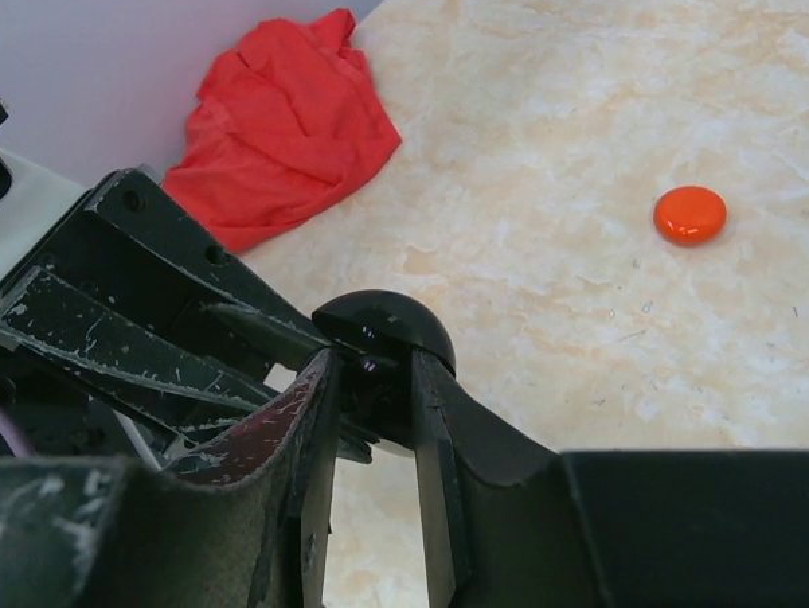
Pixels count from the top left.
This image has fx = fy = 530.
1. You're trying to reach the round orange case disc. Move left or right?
right
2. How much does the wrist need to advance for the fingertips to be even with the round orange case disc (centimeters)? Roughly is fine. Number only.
21
